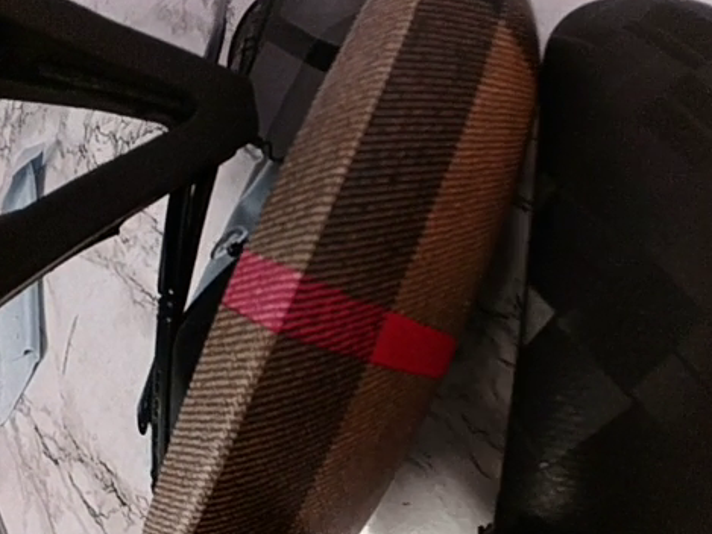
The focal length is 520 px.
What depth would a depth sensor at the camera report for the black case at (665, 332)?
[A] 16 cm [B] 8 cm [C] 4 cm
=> B
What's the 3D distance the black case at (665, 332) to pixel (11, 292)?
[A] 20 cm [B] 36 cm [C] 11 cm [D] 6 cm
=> C
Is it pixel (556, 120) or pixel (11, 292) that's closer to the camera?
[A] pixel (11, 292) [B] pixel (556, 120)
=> A
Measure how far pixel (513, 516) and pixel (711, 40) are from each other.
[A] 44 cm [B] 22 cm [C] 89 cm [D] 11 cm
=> D
